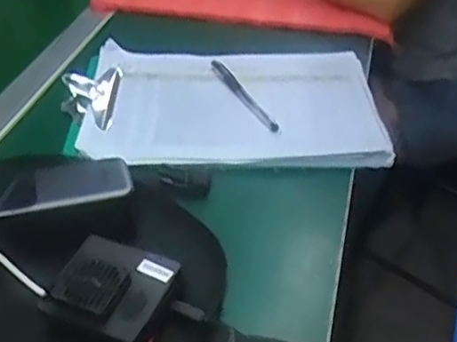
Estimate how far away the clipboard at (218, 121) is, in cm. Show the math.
Endpoints: (69, 90), (374, 98)
Physical span ≈ 34.1 cm
Span in the image = √((374 - 69)² + (98 - 90)²) = 305 px
Focal length ≈ 660 px
Depth = focal length × physical span / span in the image = 660 × 34.1 / 305 = 73.8 cm
